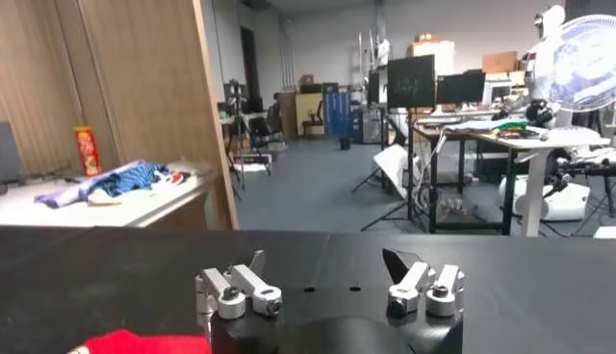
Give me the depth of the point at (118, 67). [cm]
139.4 cm.
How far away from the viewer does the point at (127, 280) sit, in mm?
504 mm.
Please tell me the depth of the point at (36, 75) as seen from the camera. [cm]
160.8 cm.
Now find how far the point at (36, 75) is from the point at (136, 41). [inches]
27.4 in.
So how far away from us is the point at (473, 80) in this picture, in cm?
358.7 cm.
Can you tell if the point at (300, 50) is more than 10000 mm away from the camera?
No.
